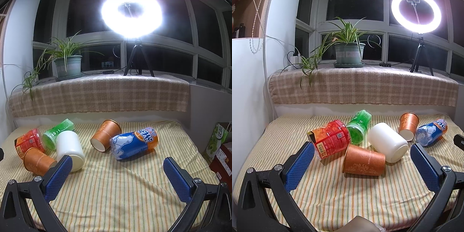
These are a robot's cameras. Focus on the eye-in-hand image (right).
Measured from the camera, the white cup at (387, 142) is 0.26 m away.
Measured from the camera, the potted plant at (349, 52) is 0.46 m away.
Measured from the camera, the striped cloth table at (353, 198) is 0.19 m away.
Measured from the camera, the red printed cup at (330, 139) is 0.27 m away.
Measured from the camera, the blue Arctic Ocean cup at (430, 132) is 0.28 m away.
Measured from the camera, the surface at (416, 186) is 0.19 m away.
